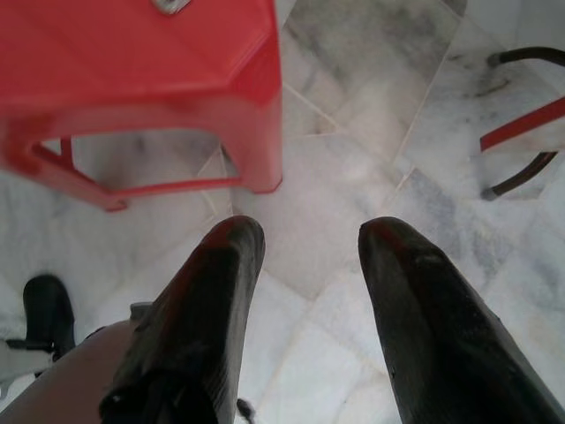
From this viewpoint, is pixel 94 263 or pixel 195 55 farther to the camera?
pixel 94 263

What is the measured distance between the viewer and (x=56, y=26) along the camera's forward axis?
0.654 feet

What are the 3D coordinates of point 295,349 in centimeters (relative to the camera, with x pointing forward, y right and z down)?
(64.8, 2.0, 25.7)

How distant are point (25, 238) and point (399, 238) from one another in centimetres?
71.4

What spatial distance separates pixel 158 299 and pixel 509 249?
0.78m

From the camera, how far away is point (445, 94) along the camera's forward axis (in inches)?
27.58

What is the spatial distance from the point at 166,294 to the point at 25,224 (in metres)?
0.70

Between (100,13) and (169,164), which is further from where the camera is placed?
(169,164)

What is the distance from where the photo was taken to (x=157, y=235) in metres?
0.63

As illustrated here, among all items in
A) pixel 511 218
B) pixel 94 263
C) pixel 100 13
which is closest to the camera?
pixel 100 13

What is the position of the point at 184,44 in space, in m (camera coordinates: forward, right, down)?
(0.205, -0.058, -0.095)

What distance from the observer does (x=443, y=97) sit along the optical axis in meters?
0.70

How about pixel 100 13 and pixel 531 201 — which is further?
pixel 531 201

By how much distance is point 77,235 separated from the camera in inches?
24.39

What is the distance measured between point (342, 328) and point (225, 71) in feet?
1.83

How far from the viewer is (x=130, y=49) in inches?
7.95

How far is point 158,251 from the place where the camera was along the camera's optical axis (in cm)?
63.3

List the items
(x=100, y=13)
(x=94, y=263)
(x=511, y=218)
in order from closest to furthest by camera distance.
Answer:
(x=100, y=13) < (x=94, y=263) < (x=511, y=218)

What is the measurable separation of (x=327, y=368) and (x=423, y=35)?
67.0cm

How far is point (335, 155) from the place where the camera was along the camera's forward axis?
26.49 inches

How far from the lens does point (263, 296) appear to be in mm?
644

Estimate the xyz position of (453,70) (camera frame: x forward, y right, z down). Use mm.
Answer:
(704, 336, -276)

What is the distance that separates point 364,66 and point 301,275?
41.9cm
